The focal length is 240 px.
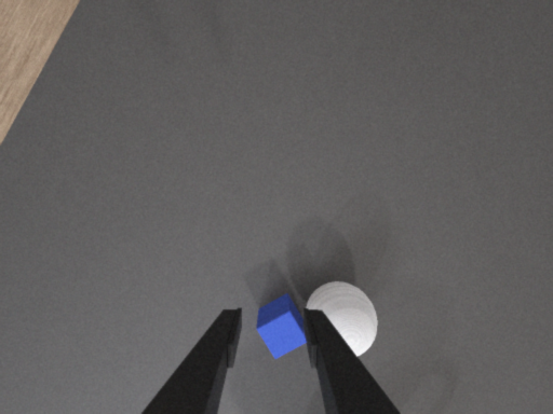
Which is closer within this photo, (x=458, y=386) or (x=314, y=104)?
(x=314, y=104)

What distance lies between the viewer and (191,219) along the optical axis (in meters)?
0.213

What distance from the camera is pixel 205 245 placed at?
21.6cm

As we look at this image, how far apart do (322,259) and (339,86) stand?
152 mm

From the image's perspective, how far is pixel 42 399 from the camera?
0.232 metres

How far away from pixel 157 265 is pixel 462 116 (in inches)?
11.86

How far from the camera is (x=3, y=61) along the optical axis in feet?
3.318

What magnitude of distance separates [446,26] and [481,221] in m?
0.171

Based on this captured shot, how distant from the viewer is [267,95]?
202mm

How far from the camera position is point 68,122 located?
0.202 metres

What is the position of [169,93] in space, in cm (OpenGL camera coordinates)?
(-9.1, 9.6, -20.1)

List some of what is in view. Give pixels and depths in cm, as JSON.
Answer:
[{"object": "cube", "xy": [281, 326], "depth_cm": 19.3}, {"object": "ball", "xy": [347, 313], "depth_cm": 17.1}]

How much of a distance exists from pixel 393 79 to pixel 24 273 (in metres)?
0.371

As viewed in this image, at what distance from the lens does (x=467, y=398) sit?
9.33 inches

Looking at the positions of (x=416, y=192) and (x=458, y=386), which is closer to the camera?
(x=416, y=192)

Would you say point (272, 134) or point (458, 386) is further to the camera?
point (458, 386)

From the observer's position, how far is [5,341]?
0.736 feet

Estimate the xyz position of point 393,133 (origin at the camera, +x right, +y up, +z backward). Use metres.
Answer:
(0.102, 0.064, -0.207)
